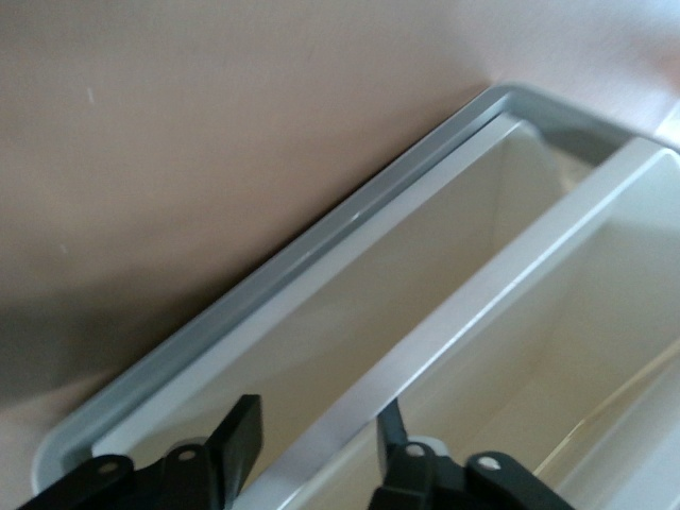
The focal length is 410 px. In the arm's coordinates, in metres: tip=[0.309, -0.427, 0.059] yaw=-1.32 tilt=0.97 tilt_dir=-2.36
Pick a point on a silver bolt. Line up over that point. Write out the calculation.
Silver bolt: at (487, 462)
Going straight down, the gripper lands at: (266, 344)
Offset right in the picture: about 0.022 m
Offset up in the picture: about 0.050 m (measured in the arm's xy plane; from this camera angle, the point appears below the landing spot)
Picture right, in the arm's axes = (cos(yaw), sin(yaw)) = (cos(-1.32), sin(-1.32)) = (0.248, -0.969)
Picture up, in the arm's axes = (-sin(yaw), cos(yaw)) = (0.969, 0.248)
Move = offset right * picture right + offset up * picture up = 0.022 * (0.248, -0.969) + 0.050 * (0.969, 0.248) = (0.054, -0.009) m
Target = tip + move = (0.309, -0.427) + (0.054, -0.009) = (0.363, -0.436) m
Length of the move = sqrt(0.054^2 + (-0.009)^2) = 0.055 m
Lined up before moving (within 0.02 m)? 0.055 >= 0.02, so no
